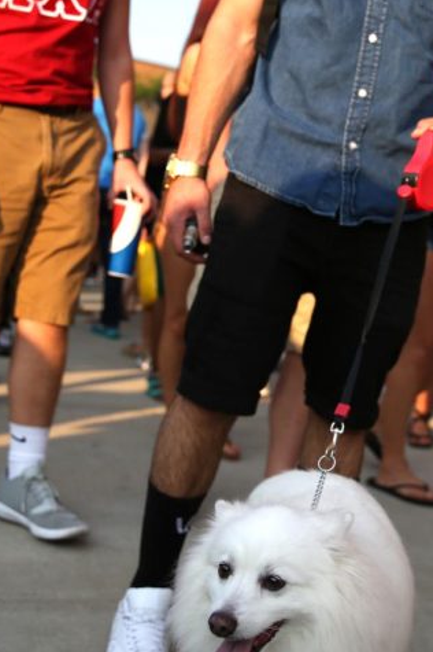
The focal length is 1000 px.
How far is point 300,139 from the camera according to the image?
2.47 meters

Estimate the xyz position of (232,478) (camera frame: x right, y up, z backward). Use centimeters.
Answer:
(7, -67, -443)

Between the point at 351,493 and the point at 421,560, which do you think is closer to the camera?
the point at 351,493

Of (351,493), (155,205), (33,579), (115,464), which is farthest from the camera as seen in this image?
(115,464)

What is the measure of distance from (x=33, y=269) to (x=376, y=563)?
167cm

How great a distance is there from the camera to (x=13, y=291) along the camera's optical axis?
342 centimetres

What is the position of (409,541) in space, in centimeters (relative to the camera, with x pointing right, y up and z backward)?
(75, -83, -385)

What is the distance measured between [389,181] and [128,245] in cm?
120

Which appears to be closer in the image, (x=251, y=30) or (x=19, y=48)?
(x=251, y=30)

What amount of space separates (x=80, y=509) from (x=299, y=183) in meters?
1.79

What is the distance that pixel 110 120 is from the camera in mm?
3624

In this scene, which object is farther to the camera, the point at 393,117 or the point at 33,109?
the point at 33,109

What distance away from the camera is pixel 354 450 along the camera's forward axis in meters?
2.69

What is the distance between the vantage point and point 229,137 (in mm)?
2632

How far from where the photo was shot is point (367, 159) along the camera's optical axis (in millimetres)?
2471

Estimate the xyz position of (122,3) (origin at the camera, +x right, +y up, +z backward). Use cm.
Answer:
(-32, 111, -344)

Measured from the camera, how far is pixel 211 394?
250cm

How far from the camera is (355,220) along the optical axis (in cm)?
249

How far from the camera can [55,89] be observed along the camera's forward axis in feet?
10.6

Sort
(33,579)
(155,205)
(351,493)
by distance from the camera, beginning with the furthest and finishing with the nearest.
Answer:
(155,205), (33,579), (351,493)

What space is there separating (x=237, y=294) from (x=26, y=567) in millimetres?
1202

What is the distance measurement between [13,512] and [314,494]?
1454mm

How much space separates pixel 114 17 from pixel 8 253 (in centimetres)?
91
